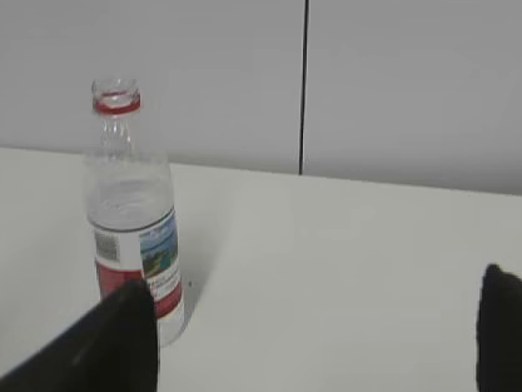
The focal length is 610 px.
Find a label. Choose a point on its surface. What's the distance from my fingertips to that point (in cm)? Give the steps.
Where the fingertips would meet: pixel (317, 315), depth ~ 12.1 cm
Label: pixel (147, 252), depth ~ 43.7 cm
Forward = object depth - fingertip depth = 43.7 - 12.1 = 31.6 cm
Right of the fingertips ~ -12.4 cm
Down from the fingertips ~ 2.1 cm
Distance = sqrt(forward**2 + right**2 + down**2) = sqrt(31.6**2 + (-12.4)**2 + 2.1**2) = 34.0 cm
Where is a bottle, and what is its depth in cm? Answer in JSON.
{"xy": [127, 178], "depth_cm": 42.1}
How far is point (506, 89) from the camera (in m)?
0.699
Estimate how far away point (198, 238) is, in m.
0.619
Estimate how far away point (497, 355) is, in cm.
10.9
